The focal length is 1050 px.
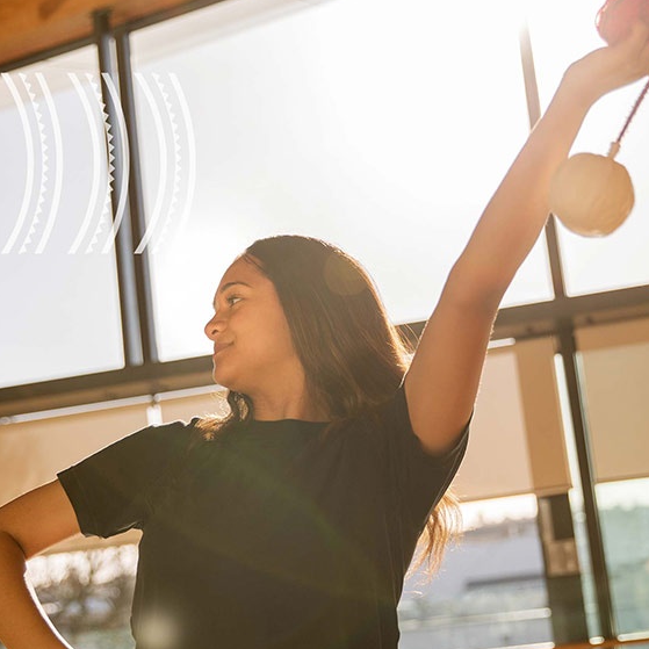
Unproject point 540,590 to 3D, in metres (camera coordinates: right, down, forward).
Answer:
(0.74, 0.91, 3.60)

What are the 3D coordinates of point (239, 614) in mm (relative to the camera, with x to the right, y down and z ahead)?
(-80, 275, 989)

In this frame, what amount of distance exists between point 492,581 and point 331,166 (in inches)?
65.6

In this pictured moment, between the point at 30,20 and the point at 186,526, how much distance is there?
3893 mm

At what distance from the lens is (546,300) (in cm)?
367

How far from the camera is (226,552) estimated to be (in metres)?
1.03

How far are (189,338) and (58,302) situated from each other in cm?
63

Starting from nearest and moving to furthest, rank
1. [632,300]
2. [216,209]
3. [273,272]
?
[273,272]
[632,300]
[216,209]

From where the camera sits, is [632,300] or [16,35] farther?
[16,35]

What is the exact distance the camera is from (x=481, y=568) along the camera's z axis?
3.67 meters

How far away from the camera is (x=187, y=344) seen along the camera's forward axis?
4134 millimetres

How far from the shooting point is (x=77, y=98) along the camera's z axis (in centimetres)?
449

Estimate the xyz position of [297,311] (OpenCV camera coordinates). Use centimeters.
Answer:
(-3, -1, 122)

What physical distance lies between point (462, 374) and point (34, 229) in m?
3.75

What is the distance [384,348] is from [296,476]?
229mm

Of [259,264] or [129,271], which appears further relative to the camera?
[129,271]

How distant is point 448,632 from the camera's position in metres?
3.69

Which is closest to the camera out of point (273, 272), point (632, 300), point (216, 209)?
point (273, 272)

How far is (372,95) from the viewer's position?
4.09 m

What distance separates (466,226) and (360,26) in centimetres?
92

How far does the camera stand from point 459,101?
3.95 metres

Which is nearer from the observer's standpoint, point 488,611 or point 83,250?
point 488,611

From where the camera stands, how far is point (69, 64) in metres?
4.57
